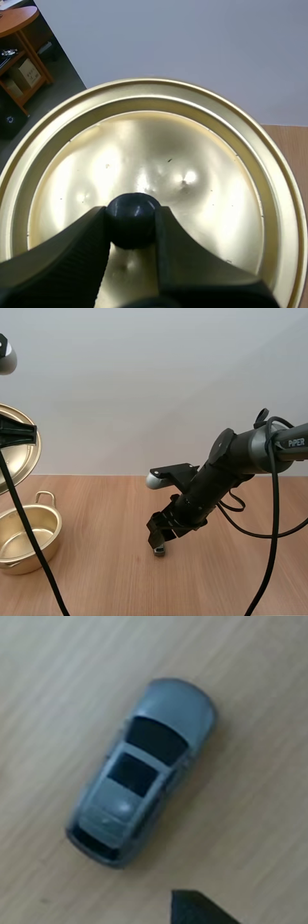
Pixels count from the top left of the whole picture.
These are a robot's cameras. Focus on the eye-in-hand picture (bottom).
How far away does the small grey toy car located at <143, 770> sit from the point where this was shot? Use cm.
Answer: 16.8 centimetres
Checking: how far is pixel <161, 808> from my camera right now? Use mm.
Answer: 175 millimetres
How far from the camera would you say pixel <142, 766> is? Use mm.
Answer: 168 millimetres
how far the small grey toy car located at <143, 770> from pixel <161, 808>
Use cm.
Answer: 1.5 centimetres
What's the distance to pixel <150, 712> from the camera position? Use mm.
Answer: 174 millimetres
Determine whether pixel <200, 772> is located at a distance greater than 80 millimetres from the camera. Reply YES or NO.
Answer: YES
